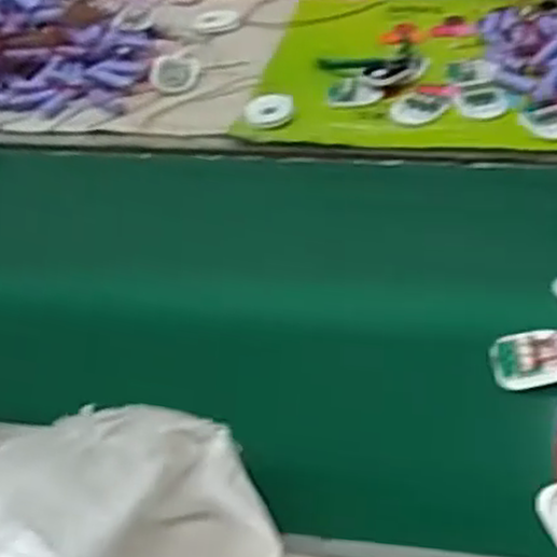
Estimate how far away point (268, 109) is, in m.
0.820
